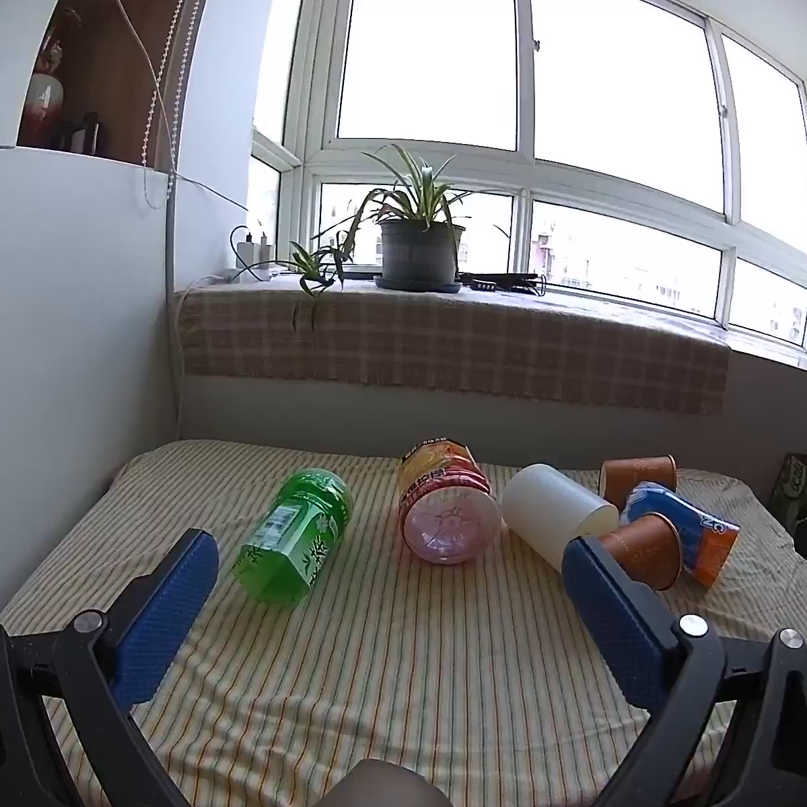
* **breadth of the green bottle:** 2.1 in.
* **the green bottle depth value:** 10.3 in.
